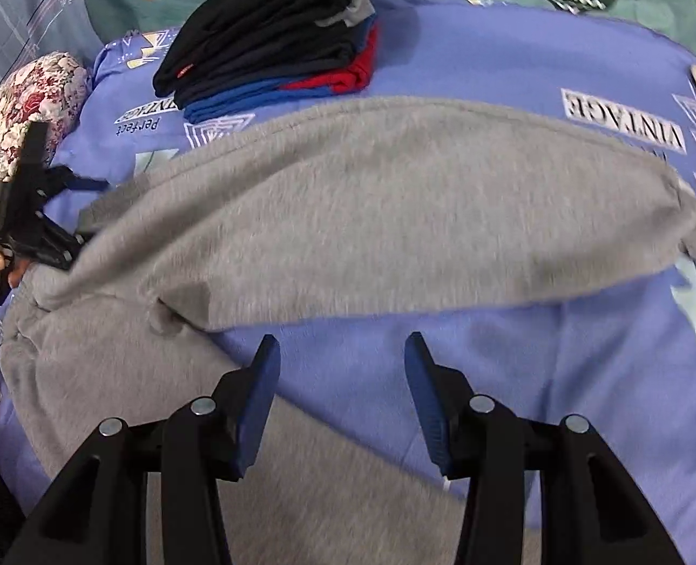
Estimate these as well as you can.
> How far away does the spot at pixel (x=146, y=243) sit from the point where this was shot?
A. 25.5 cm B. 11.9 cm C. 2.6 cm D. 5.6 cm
A
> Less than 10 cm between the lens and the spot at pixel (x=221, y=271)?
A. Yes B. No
B
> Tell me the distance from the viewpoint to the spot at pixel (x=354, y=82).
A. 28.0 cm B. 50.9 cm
A
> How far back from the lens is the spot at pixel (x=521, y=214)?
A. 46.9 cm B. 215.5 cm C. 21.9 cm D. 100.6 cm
C
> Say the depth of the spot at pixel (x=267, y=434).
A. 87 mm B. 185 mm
B
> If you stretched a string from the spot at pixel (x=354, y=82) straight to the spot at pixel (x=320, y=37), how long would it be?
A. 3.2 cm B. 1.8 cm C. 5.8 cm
C
